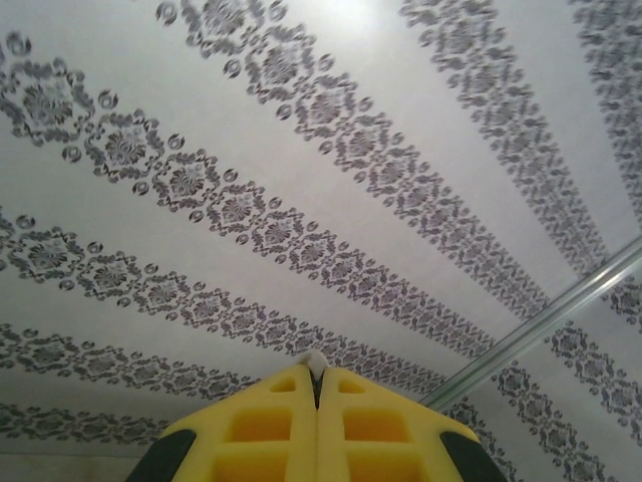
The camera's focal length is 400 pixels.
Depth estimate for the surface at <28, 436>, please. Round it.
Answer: approx. 52cm
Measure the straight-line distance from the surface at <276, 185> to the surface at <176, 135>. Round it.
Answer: approx. 11cm
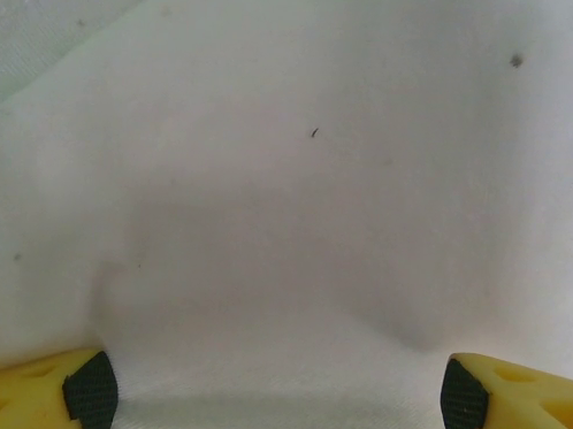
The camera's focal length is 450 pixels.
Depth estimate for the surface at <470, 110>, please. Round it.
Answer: approx. 10cm
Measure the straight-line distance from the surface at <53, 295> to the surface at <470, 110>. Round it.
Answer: approx. 10cm
